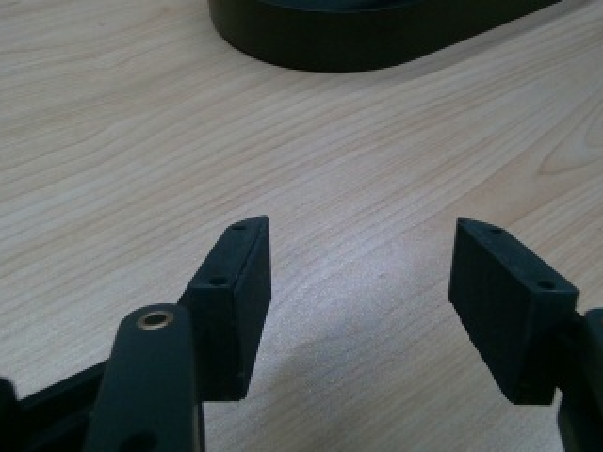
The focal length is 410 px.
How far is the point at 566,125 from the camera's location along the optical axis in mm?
179

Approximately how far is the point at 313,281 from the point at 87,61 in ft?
0.588

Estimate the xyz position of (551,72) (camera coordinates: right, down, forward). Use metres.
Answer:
(0.129, -0.080, 0.204)

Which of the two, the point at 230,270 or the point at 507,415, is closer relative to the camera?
the point at 230,270

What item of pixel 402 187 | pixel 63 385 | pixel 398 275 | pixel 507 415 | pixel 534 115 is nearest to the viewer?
pixel 63 385

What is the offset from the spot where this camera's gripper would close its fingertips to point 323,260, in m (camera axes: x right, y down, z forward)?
(-0.008, 0.005, 0.029)

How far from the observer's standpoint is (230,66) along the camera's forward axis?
0.214 metres

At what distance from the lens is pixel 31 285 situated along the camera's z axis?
14.0 cm

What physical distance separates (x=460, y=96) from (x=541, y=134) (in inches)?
1.61

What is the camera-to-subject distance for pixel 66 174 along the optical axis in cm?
17.1

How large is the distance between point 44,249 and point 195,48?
135 millimetres

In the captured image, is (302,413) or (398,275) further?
(398,275)

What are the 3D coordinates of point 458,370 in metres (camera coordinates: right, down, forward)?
(0.046, 0.042, 0.117)

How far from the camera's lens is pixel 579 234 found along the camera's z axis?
0.143 metres

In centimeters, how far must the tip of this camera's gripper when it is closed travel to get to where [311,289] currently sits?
2.9

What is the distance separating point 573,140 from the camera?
0.173m

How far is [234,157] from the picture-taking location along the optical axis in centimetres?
17.4

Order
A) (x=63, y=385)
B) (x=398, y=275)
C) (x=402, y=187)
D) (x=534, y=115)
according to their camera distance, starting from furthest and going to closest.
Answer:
(x=534, y=115) > (x=402, y=187) > (x=398, y=275) > (x=63, y=385)

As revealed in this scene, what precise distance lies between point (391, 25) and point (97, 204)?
0.505 ft

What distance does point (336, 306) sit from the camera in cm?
13.1

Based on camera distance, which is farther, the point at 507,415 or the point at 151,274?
the point at 151,274

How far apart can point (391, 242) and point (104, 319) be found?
98mm

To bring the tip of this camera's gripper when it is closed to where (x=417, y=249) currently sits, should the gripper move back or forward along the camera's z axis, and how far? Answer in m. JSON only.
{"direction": "forward", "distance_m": 0.030}

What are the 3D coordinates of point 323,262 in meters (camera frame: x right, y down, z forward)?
(0.008, 0.013, 0.141)

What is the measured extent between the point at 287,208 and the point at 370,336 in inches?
2.28

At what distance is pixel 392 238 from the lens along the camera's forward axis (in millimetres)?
146

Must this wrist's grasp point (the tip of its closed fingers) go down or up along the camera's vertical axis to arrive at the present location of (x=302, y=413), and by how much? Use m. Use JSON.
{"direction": "down", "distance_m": 0.044}
